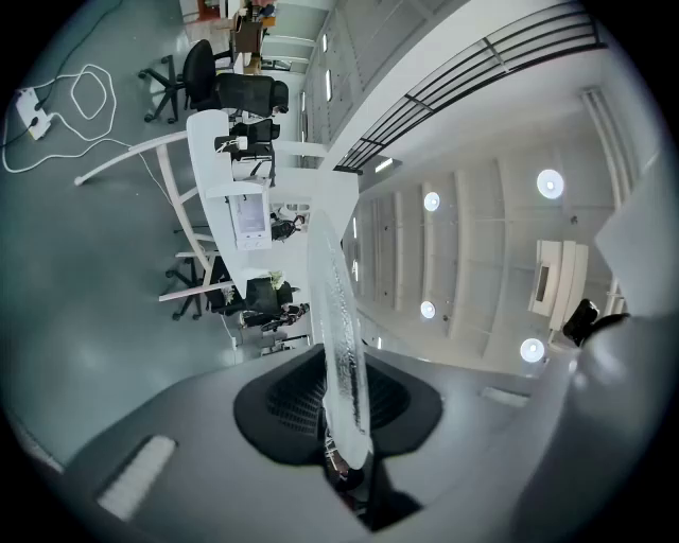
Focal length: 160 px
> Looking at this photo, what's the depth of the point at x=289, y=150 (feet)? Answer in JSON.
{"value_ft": 10.3}
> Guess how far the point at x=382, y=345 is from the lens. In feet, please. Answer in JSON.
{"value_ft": 23.4}
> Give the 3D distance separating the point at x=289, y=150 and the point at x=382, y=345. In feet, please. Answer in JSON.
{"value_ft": 26.9}
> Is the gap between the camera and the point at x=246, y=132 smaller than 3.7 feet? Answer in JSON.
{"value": false}
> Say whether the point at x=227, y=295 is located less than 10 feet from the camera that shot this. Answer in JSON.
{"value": true}
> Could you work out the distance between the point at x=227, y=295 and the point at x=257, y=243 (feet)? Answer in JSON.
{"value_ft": 2.9}
